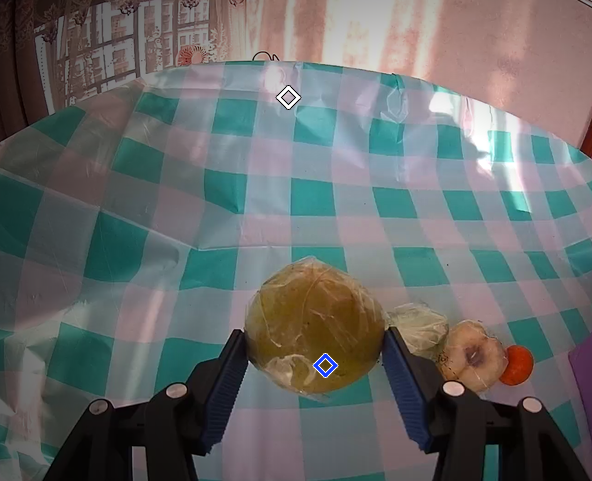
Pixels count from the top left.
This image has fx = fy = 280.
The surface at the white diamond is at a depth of 36.2 cm.
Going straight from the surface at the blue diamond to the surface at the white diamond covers 36.3 cm.
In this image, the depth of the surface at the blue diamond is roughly 9.7 cm.
